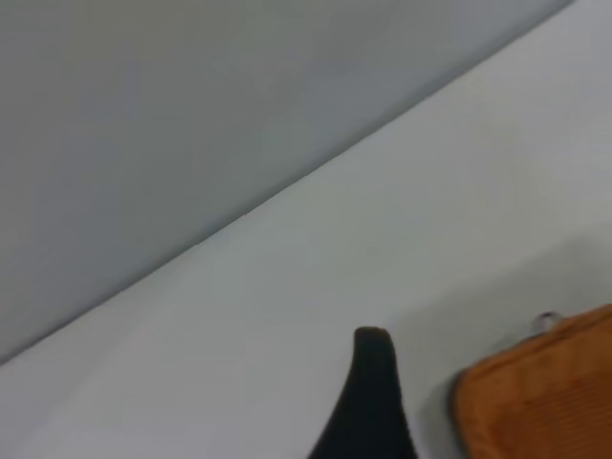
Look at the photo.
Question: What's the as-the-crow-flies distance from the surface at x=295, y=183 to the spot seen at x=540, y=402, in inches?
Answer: It comes to 14.3 inches.

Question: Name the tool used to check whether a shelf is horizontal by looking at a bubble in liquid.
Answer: A spirit level

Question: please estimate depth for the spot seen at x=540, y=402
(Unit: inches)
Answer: That's 19.6 inches.

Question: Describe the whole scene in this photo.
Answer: A plain, pale surface fills most of the view, with a grey area beyond its diagonal edge at the upper left. A blurry dark shape, likely a gripper finger, pokes up from the bottom, and part of an orange-brown object with a rounded corner shows at the lower right.

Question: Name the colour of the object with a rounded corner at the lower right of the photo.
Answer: Orange-brown

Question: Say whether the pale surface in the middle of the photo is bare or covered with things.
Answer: The middle of the pale surface is bare.

